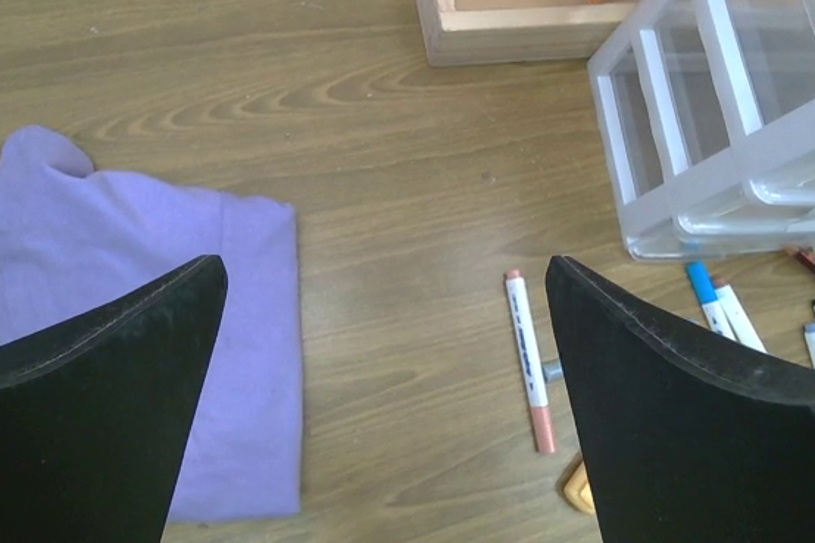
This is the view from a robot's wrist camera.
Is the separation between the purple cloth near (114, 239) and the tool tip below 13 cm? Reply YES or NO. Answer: NO
